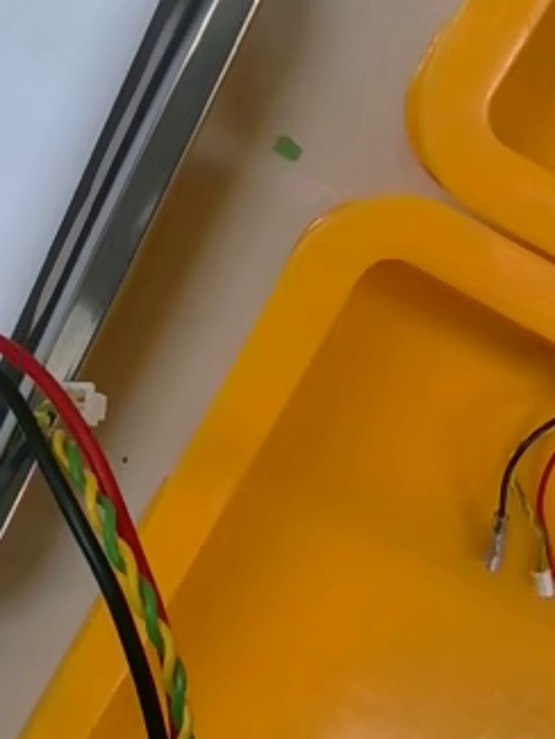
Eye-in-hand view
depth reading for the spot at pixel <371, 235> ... 20.8 cm
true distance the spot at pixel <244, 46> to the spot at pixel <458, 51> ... 8.3 cm
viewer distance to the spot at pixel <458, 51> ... 19.8 cm
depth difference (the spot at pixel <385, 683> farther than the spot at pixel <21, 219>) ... 4.7 cm
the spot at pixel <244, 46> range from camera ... 26.1 cm
